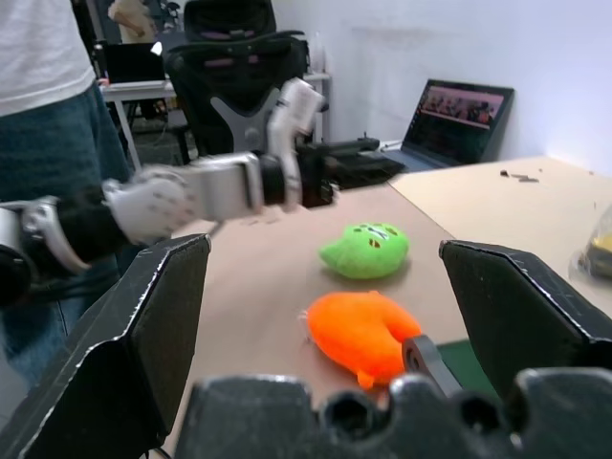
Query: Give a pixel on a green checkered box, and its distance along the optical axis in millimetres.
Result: I can't find the green checkered box in this picture.
